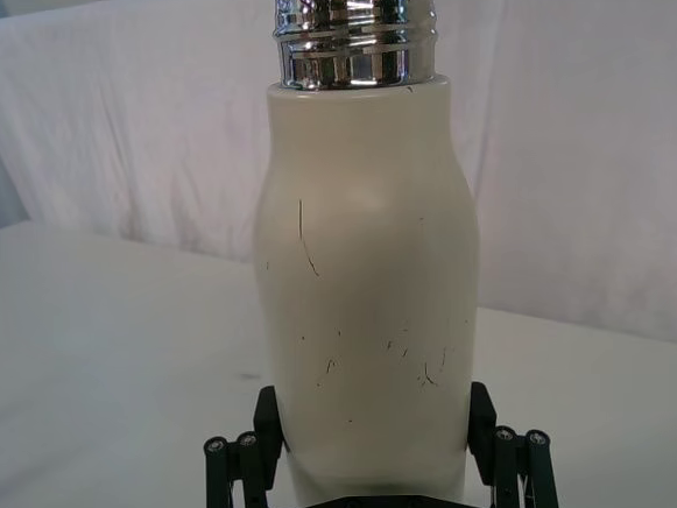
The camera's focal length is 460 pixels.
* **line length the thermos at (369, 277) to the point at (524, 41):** 35.6 centimeters
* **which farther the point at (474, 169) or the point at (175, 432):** The point at (474, 169)
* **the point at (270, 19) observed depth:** 48.8 centimeters
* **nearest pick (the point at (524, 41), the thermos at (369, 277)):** The thermos at (369, 277)
